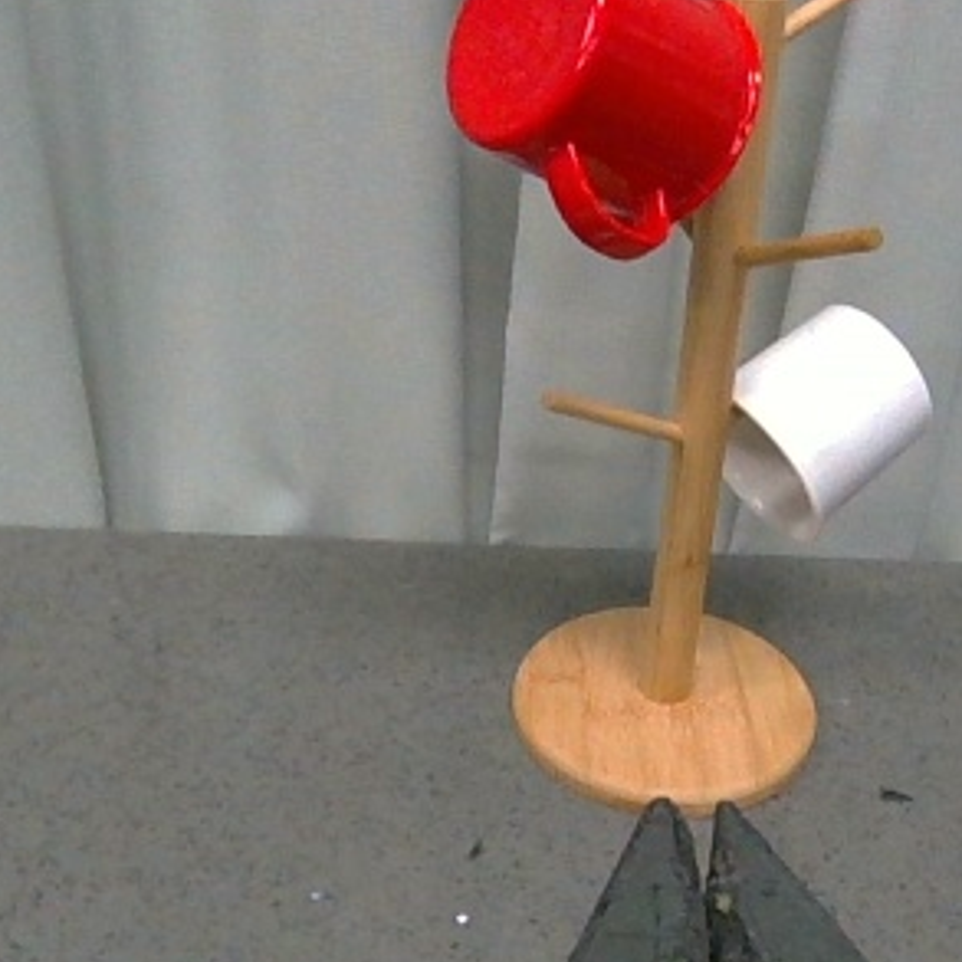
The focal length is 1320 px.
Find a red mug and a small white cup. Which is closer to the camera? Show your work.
Red mug: at (602, 77), depth ≈ 36.3 cm
Small white cup: at (829, 412), depth ≈ 49.0 cm
Depths: 36.3 < 49.0
Closer to the camera: red mug
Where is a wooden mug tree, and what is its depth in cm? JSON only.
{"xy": [664, 687], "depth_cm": 56.0}
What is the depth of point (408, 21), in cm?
54.2
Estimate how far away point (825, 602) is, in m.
0.661
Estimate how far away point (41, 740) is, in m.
0.535
